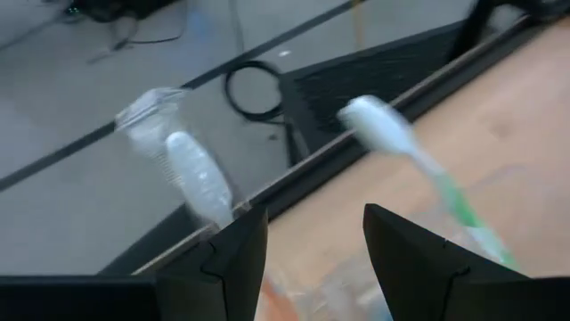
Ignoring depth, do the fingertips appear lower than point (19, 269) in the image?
No.
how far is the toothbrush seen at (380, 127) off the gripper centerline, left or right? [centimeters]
Estimate: 2.5 centimetres to the right.
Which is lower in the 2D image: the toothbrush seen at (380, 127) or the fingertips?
The fingertips are lower in the 2D image.
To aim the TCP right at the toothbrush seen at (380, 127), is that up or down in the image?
Up, in its own frame.
